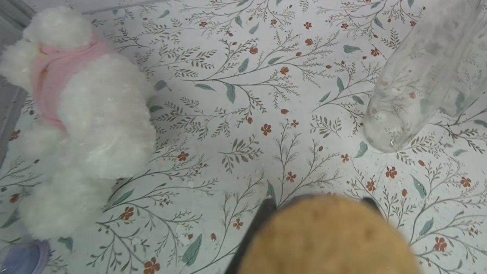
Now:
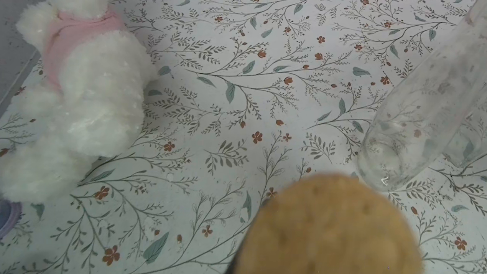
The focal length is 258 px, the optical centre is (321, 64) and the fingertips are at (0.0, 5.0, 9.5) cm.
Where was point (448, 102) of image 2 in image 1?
[437, 61]
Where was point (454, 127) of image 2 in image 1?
[446, 82]
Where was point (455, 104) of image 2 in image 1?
[444, 62]
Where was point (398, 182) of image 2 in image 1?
[403, 141]
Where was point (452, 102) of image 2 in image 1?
[440, 60]
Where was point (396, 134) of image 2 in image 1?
[394, 99]
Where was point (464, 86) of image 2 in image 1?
[449, 43]
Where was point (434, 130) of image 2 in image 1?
[428, 88]
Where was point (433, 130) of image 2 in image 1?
[427, 89]
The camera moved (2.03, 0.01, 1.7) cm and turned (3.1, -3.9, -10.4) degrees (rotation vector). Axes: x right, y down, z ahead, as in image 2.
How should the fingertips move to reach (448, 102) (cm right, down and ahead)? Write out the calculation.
Same point in image 1: (437, 61)
Lens distortion: small
Without the rotation = (437, 61) rotated by (-3.1, 3.9, 10.4) degrees = (456, 98)
Shift in x = 456 - 448 = 8 px, too small to triangulate
Depth ≈ 20.7 cm
Right of the camera ≈ 10.2 cm
Down from the camera ≈ 2.8 cm
From the fingertips = (right, down, depth) - fingertips = (10.2, 2.8, 20.7) - (0.0, 5.0, 9.5) = (10.2, -2.2, 11.2) cm
Between the fingers? no
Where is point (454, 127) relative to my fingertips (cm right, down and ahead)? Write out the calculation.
Same point in image 1: (446, 82)
Lens distortion: small
Without the rotation = (446, 82) rotated by (-3.1, 3.9, 10.4) degrees = (463, 122)
Shift in x = 463 - 454 = 9 px, too small to triangulate
Depth ≈ 22.6 cm
Right of the camera ≈ 11.7 cm
Down from the camera ≈ 5.1 cm
From the fingertips = (right, down, depth) - fingertips = (11.7, 5.1, 22.6) - (0.0, 5.0, 9.5) = (11.7, 0.1, 13.1) cm
Between the fingers? no
